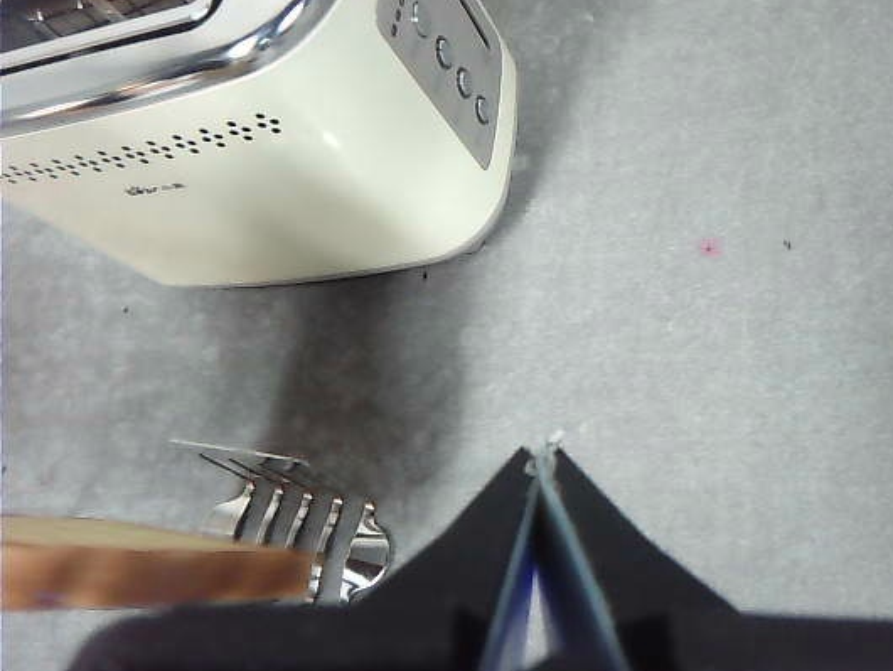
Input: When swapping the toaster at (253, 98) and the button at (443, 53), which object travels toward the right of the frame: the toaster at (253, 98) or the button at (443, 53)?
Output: the toaster
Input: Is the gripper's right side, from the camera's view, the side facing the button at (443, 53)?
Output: no
